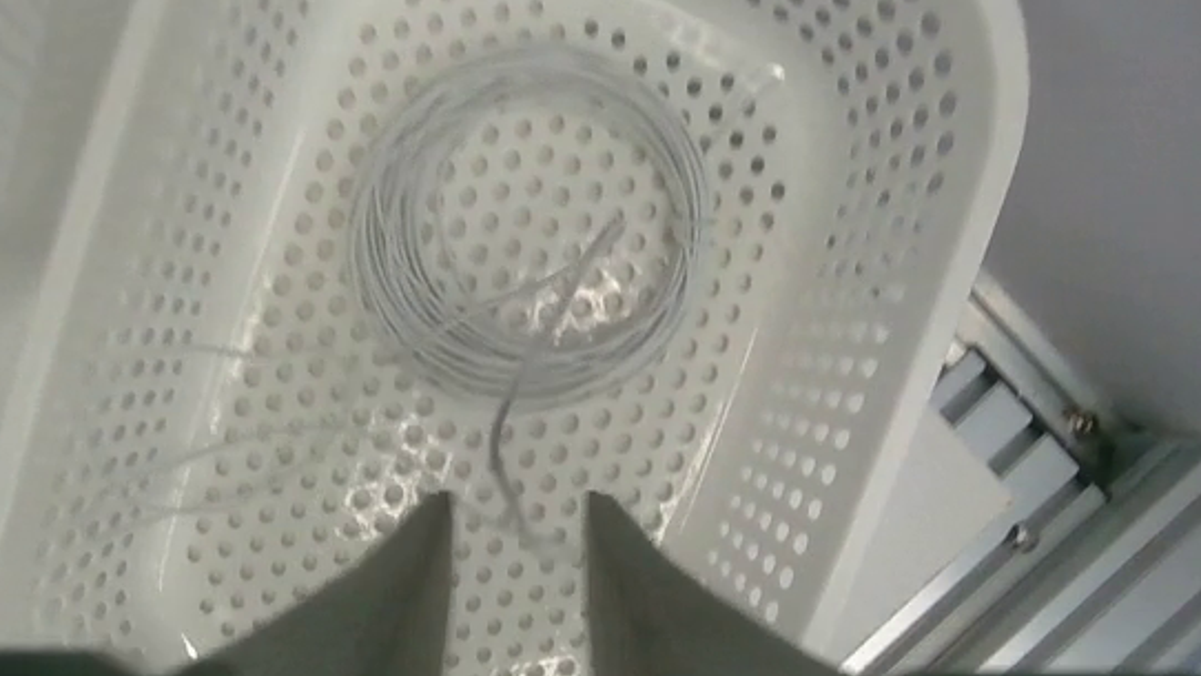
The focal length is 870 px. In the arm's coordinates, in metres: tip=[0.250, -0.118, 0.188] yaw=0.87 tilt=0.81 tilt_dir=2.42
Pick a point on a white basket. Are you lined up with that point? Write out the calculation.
White basket: pixel (300, 3)
Where the gripper would land if lowered vertically: (512, 433)
Error right in the image: about -0.072 m
Error up in the image: about 0.149 m
Image right, in the arm's axes = (cos(yaw), sin(yaw)) = (cos(0.87), sin(0.87)) = (0.645, 0.764)
Image up, in the arm's axes = (-sin(yaw), cos(yaw)) = (-0.764, 0.645)
Move = error right * image right + error up * image up = -0.072 * (0.645, 0.764) + 0.149 * (-0.764, 0.645) = (-0.160, 0.041) m
Target = tip + move = (0.250, -0.118) + (-0.160, 0.041) = (0.090, -0.077) m
Length of the move = sqrt((-0.160)^2 + 0.041^2) = 0.165 m
Lined up (within 0.02 m)? 0.165 >= 0.02, so no
